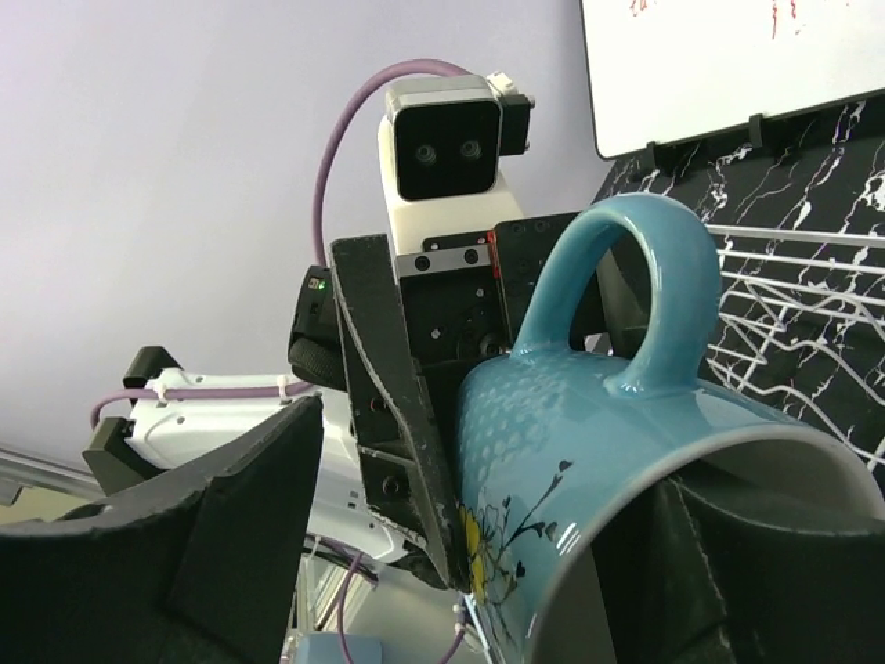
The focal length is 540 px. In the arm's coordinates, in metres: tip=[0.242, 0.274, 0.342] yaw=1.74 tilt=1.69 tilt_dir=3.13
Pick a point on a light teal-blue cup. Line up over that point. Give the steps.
Light teal-blue cup: at (567, 432)
Spot straight below the gripper: (461, 417)
Gap right in the image ≈ 0.033 m
Gap up in the image ≈ -0.030 m
Image right, in the arm's axes = (cos(yaw), sin(yaw)) = (cos(1.74), sin(1.74)) = (-0.168, 0.986)
Image up, in the arm's axes = (-sin(yaw), cos(yaw)) = (-0.986, -0.168)
Move = gap right × image right + gap up × image up = 0.033 × (-0.168, 0.986) + (-0.030) × (-0.986, -0.168) = (0.024, 0.038) m
New position = tip + move = (0.242, 0.274) + (0.024, 0.038) = (0.266, 0.312) m
Distance to move = √(0.024² + 0.038²) = 0.045 m
Lined up before moving (within 0.02 m)? 0.045 ≥ 0.02, so no
